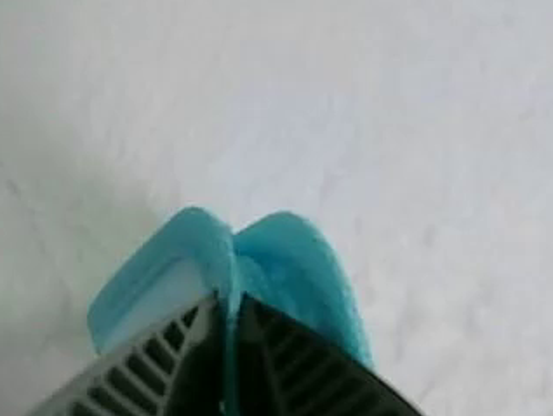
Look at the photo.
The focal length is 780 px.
[request] Is the spot at (x=442, y=185) more than 45 cm from where the picture was taken?
[reply] no
[request] Depth estimate for the spot at (x=23, y=35), please. Tell me briefly.
[reply] The spot at (x=23, y=35) appears at a camera distance of 29.7 cm.
[request] How far would I have to move to get from the spot at (x=399, y=272) to the spot at (x=310, y=174) in a straight line? Tell me briefly.
[reply] distance from the spot at (x=399, y=272) to the spot at (x=310, y=174) is roughly 5.2 cm
[request] Tell me the distance between the spot at (x=103, y=63) and the spot at (x=442, y=185). Tell me briefly.
[reply] The spot at (x=103, y=63) and the spot at (x=442, y=185) are 14.3 cm apart.
[request] What's the camera depth reading for the spot at (x=310, y=174)? Tell me briefly.
[reply] From the lens, the spot at (x=310, y=174) is about 31.1 cm away.
